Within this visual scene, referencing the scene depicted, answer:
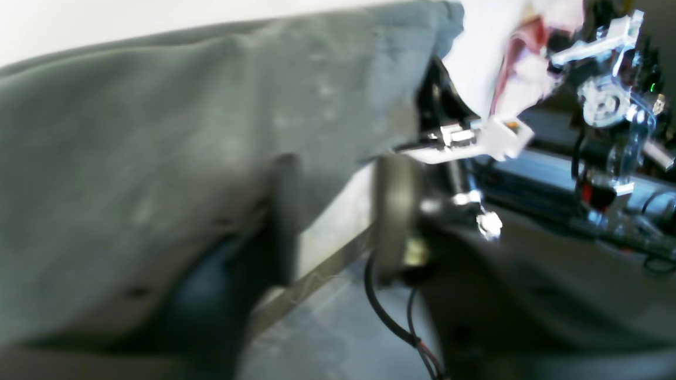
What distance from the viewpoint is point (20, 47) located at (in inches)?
5.26

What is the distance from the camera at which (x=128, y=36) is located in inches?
6.02

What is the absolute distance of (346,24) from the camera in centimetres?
23.1

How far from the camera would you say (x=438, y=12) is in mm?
301

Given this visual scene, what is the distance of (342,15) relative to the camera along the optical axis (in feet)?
0.76

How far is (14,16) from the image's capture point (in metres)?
0.13

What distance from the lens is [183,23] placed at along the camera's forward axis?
0.17 meters

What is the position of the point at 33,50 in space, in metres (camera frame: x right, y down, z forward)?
(-0.129, -0.059, 0.135)

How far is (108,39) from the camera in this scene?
0.15 m

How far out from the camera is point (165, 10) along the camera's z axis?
163 millimetres
